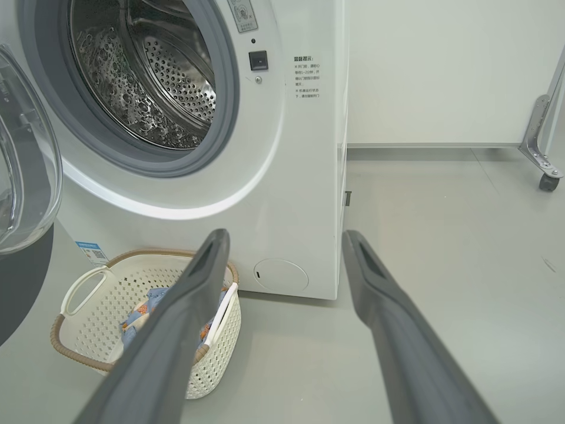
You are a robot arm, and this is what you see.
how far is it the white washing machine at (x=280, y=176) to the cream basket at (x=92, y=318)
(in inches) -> 16.2 inches
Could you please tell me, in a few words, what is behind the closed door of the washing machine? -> The door is actually open.
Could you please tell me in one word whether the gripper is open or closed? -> Open
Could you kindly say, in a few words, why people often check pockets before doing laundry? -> To remove tissues, coins or keys
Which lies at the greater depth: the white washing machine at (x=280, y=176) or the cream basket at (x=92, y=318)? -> The cream basket
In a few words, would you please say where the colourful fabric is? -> Inside the cream basket
